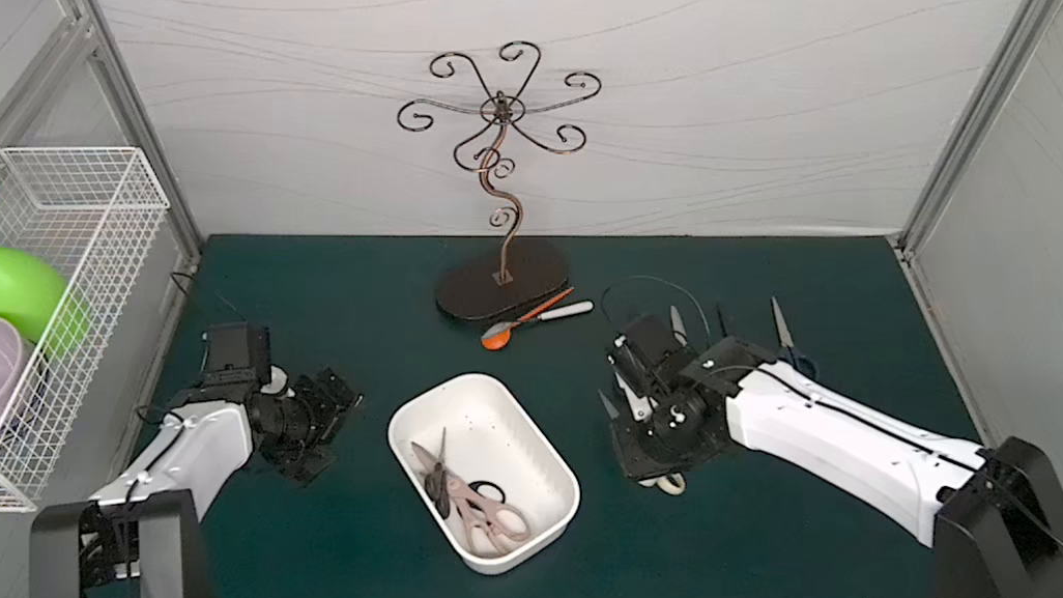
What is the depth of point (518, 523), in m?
0.922
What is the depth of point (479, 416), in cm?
102.5
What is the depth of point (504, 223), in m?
1.075
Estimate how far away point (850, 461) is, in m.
0.536
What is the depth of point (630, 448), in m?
0.791
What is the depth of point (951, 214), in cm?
119.3
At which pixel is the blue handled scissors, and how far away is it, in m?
(785, 337), 1.115 m
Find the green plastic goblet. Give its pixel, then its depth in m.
(27, 290), 0.642 m
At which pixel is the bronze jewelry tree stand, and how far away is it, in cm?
(513, 281), 116.5 cm
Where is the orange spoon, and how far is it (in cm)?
(495, 337), 110.8 cm
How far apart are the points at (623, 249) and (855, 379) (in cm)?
39.9
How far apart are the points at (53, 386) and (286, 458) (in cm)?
27.0
